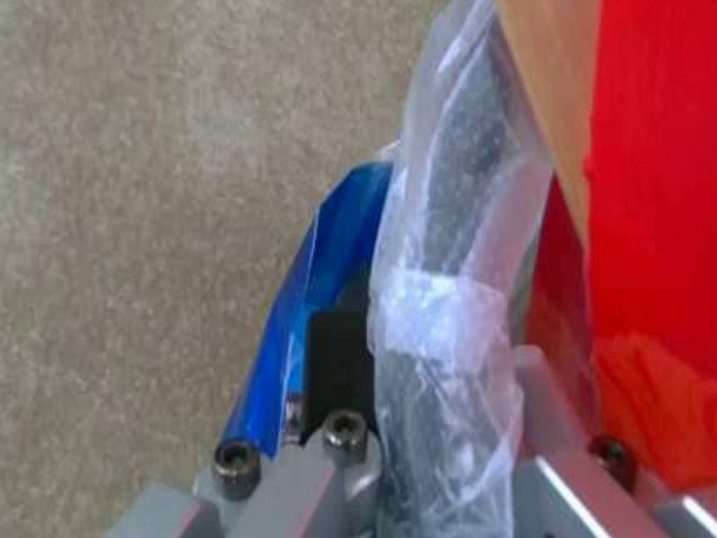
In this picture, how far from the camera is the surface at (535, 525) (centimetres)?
8.8 cm
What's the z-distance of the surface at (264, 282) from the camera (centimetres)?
40.8 cm
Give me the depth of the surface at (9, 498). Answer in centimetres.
32.4 cm
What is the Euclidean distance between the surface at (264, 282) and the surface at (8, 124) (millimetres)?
212 mm
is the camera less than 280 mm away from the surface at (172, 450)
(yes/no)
no
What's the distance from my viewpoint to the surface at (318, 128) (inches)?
18.1 in
